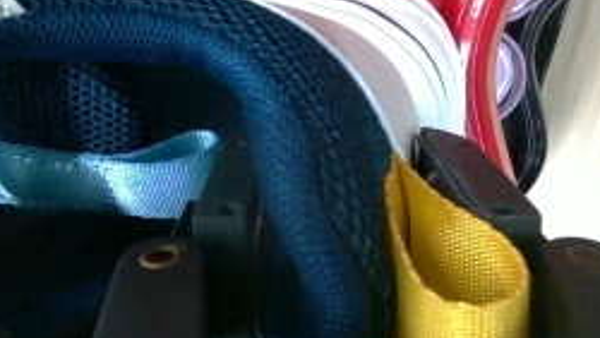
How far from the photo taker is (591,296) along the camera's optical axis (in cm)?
6.4

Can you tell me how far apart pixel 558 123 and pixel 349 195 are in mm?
413

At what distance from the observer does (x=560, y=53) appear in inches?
16.49

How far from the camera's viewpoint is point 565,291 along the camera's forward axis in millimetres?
65

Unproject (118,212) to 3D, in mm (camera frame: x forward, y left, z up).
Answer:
(105, 37, -9)

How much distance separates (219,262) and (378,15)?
87 mm

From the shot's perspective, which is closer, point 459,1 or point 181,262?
point 181,262

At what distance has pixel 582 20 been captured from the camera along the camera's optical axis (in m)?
0.41

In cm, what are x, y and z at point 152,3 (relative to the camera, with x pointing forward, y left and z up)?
(8.1, 2.4, 2.6)

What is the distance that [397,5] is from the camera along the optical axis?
0.465 feet

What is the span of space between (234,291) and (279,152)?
0.071 ft

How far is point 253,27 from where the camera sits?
0.270 ft

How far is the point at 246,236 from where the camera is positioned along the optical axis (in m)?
0.08

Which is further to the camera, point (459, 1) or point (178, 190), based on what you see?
point (459, 1)

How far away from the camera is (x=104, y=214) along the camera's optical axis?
0.352 feet

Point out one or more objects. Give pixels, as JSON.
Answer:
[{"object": "navy mesh sneaker", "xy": [150, 149]}]

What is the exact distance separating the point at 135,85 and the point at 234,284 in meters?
0.04

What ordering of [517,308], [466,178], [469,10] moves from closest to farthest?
[517,308]
[466,178]
[469,10]
